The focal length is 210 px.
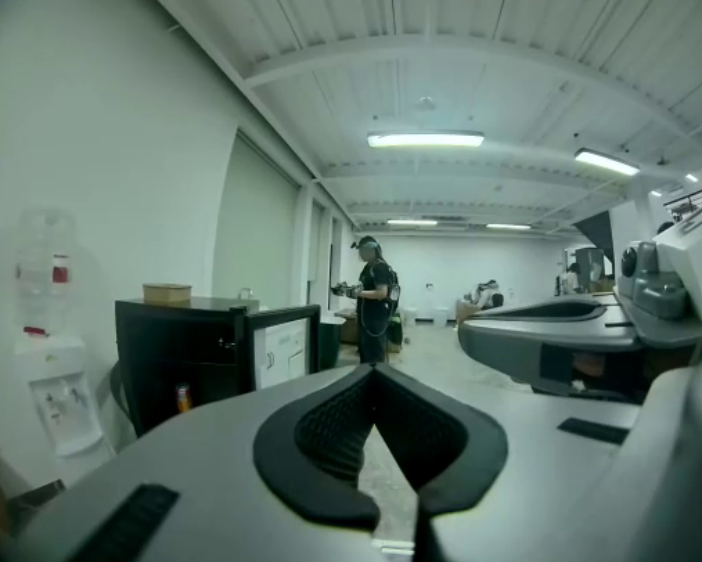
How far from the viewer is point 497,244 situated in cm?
433.0

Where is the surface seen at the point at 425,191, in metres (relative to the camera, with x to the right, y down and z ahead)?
(1.380, -1.661, 3.536)

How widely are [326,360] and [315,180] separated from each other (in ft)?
8.349

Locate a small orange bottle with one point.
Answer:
(182, 396)

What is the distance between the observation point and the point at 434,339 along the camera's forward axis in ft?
12.565

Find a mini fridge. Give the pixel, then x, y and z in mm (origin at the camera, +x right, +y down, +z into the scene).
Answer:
(184, 359), at (-487, 234, 520)

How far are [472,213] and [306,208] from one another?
3.348 meters

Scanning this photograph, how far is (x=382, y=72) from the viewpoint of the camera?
4.122ft

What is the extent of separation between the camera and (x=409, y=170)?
8.702 ft

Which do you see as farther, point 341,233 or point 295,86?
point 341,233

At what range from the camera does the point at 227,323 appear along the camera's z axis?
1.619 ft

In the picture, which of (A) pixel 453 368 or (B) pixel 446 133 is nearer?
(B) pixel 446 133

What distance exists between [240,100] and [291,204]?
153.0 centimetres

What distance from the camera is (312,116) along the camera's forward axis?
184.7 cm

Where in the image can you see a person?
[374, 305]

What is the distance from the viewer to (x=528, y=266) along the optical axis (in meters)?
4.191

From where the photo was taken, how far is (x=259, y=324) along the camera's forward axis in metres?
0.506

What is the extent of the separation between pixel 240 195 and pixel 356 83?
4.921 feet

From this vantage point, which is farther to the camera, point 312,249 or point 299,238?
point 312,249

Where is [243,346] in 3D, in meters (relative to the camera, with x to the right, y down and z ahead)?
(-0.255, 0.157, 0.465)
